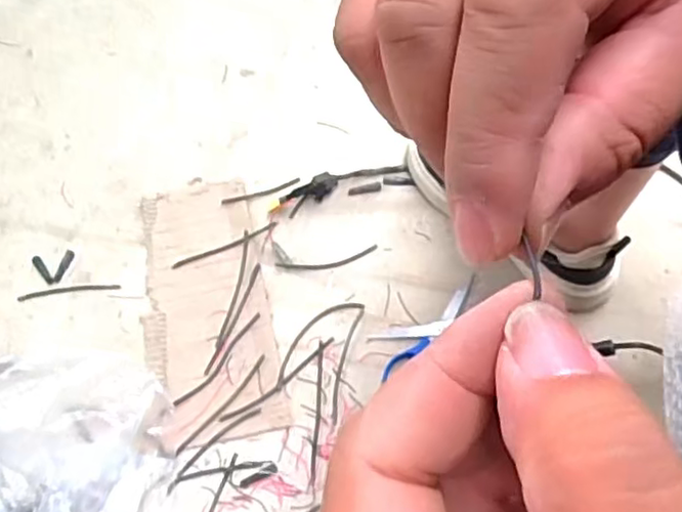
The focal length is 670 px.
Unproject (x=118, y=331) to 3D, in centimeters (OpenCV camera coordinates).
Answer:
(-24.2, 8.2, 72.5)

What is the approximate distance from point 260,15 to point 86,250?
390 millimetres

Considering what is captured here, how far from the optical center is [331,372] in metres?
0.702

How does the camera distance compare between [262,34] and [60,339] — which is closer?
[60,339]

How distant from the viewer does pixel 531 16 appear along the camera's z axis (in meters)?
0.105

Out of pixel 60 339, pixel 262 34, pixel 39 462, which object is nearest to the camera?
pixel 39 462

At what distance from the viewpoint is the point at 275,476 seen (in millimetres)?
658

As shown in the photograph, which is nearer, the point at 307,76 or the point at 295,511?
the point at 295,511

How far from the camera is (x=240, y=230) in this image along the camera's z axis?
76.4cm

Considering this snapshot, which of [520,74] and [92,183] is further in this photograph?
[92,183]

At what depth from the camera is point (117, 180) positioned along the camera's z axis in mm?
805

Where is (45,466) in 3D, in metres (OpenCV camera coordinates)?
(-0.278, 0.198, 0.628)

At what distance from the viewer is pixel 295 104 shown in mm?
851

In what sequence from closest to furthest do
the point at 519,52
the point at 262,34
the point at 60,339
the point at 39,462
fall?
the point at 519,52, the point at 39,462, the point at 60,339, the point at 262,34

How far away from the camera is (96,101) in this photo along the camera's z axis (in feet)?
2.791

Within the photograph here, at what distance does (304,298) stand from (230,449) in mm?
174

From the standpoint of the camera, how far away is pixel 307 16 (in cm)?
91.2

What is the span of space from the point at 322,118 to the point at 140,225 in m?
0.257

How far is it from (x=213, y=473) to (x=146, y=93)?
47.6cm

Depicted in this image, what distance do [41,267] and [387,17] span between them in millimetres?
734

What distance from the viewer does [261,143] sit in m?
0.828

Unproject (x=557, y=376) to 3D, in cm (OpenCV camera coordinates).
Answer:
(3.4, 1.9, 10.6)

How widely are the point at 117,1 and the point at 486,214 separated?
3.063 ft
